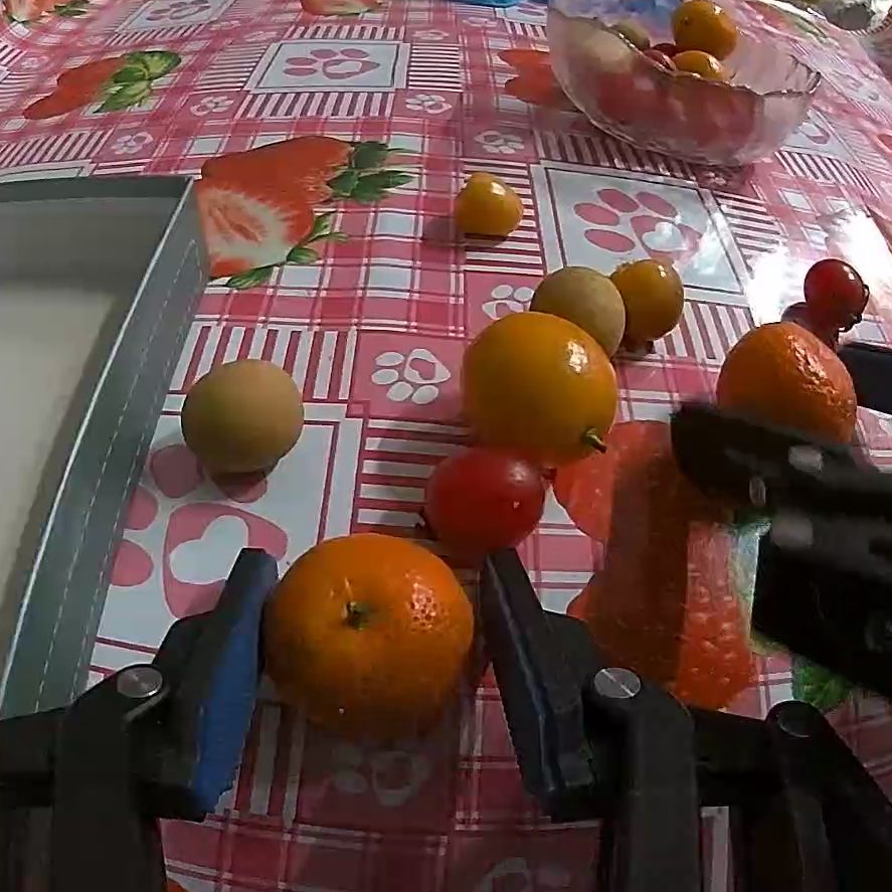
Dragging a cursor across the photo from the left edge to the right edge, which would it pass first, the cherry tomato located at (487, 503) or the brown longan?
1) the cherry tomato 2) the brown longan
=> 2) the brown longan
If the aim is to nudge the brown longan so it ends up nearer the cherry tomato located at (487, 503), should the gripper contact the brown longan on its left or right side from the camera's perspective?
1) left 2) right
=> 1) left
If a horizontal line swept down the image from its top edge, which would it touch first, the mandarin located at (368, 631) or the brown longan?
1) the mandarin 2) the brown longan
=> 2) the brown longan
